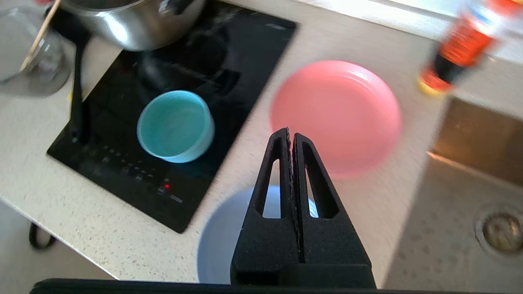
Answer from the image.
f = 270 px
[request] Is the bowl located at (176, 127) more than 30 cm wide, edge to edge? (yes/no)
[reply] no
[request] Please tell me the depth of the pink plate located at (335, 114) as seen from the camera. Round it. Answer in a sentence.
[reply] Looking through the camera, the pink plate located at (335, 114) is about 45 cm away.
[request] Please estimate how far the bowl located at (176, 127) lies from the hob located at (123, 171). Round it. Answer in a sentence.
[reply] The segment joining the bowl located at (176, 127) and the hob located at (123, 171) has a length of 12 cm.
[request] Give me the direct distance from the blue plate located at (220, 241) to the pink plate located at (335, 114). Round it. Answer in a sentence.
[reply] A string stretched from the blue plate located at (220, 241) to the pink plate located at (335, 114) would measure 27 cm.
